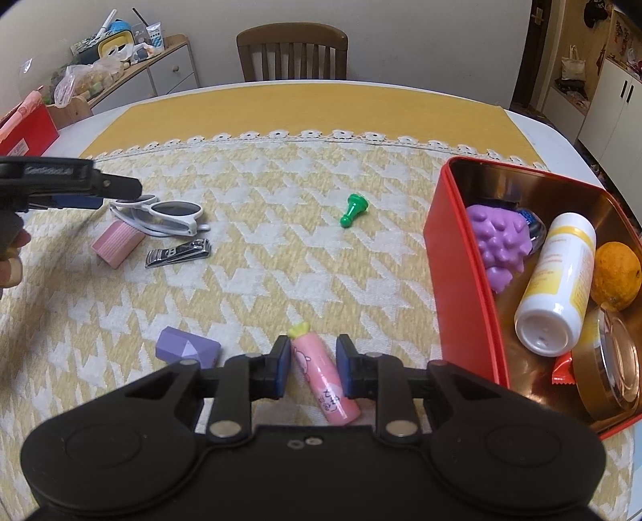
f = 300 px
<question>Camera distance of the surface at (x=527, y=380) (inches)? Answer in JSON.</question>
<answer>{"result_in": 5.7}</answer>
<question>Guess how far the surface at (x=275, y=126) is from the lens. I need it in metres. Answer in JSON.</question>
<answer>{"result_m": 0.319}</answer>
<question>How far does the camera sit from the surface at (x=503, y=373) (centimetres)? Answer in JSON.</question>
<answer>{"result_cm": 9.4}</answer>
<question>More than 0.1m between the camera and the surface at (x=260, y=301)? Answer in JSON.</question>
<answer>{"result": true}</answer>
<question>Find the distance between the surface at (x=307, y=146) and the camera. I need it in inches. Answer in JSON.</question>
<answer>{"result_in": 11.4}</answer>
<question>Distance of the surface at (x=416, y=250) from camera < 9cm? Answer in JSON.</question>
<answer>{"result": false}</answer>
